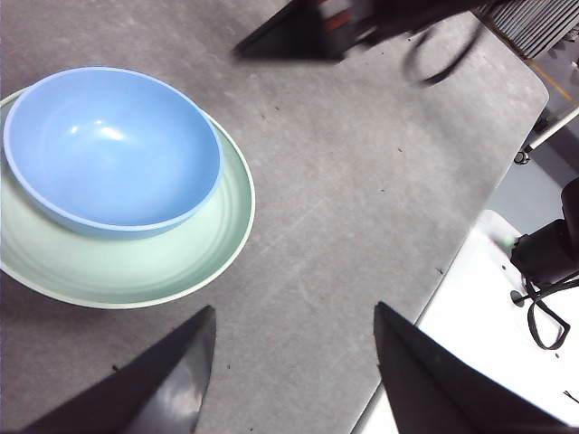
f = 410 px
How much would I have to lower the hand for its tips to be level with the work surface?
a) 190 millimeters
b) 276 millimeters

a

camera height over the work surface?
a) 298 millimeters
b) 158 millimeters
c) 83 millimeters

a

